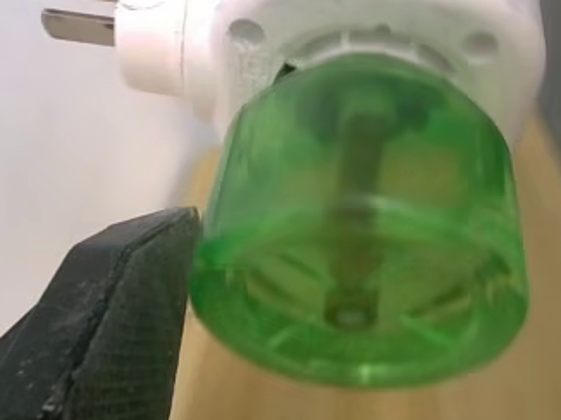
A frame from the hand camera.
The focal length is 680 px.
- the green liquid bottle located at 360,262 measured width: 4.3 centimetres
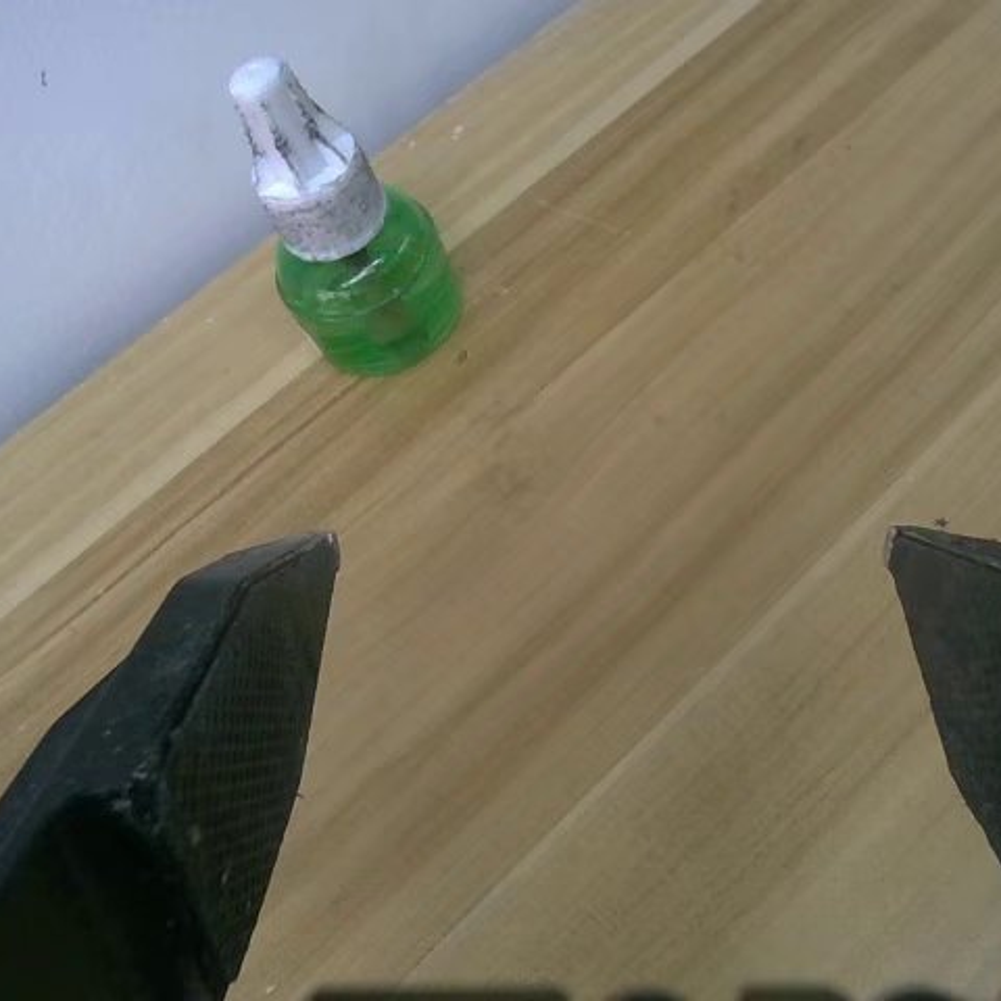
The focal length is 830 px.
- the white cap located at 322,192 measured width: 2.4 centimetres
